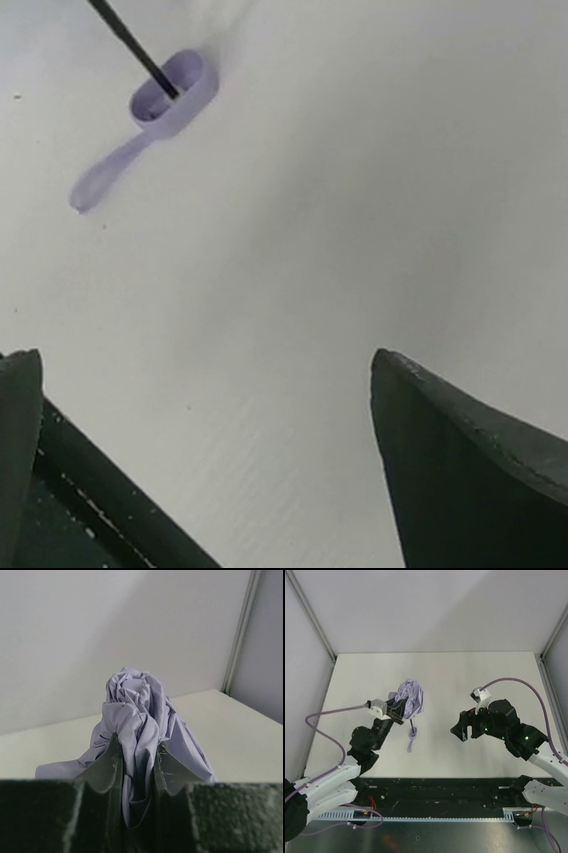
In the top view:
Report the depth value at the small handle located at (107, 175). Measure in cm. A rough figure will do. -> 42 centimetres.
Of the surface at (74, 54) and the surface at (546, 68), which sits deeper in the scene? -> The surface at (74, 54).
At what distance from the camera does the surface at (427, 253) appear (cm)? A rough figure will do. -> 36 centimetres.
